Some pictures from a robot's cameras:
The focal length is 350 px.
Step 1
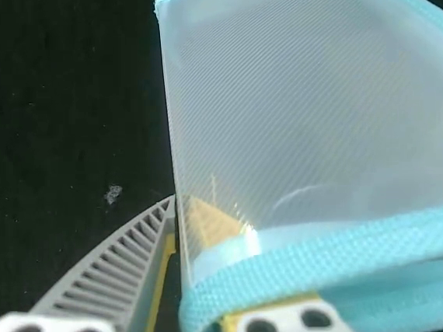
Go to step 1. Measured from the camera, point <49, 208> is 250 millimetres away.
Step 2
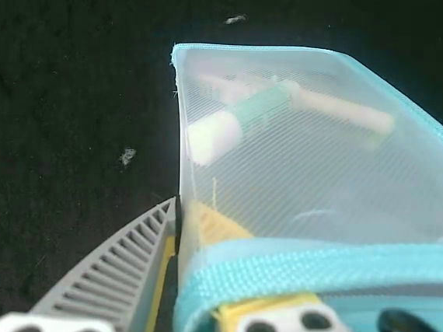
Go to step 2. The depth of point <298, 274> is 86 millimetres.
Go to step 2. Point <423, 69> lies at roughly 267 millimetres from the camera.
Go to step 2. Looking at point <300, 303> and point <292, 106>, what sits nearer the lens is point <300, 303>.
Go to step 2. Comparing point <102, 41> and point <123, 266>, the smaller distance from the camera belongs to point <123, 266>.
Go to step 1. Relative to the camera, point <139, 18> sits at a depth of 266 millimetres.
